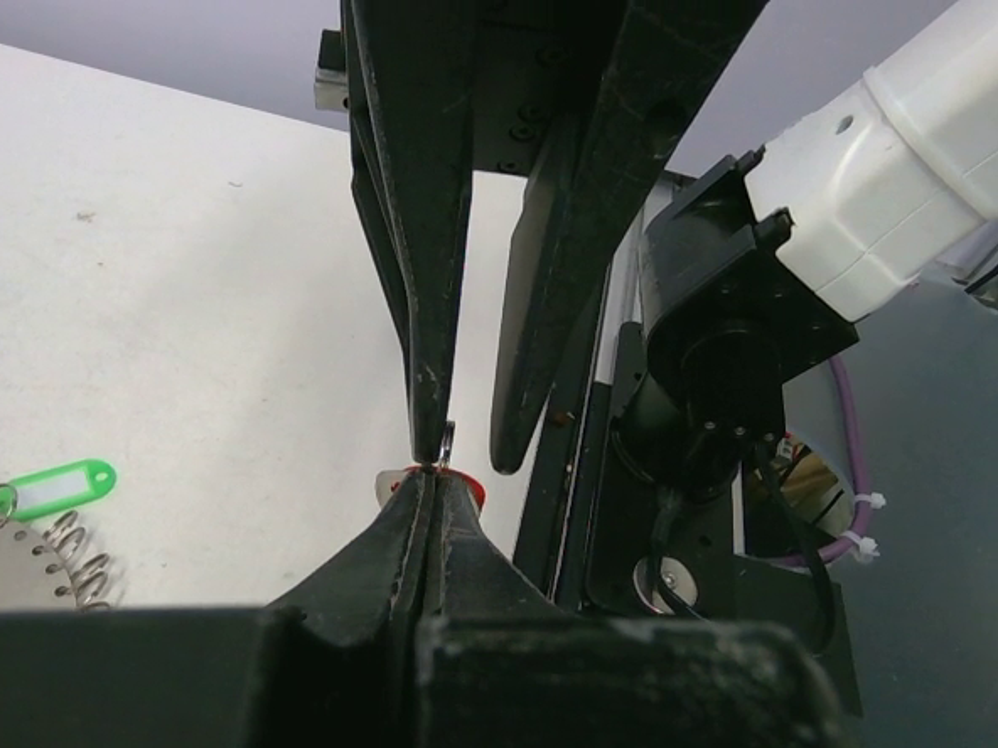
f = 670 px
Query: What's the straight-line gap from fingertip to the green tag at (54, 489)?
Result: Approximately 230 millimeters.
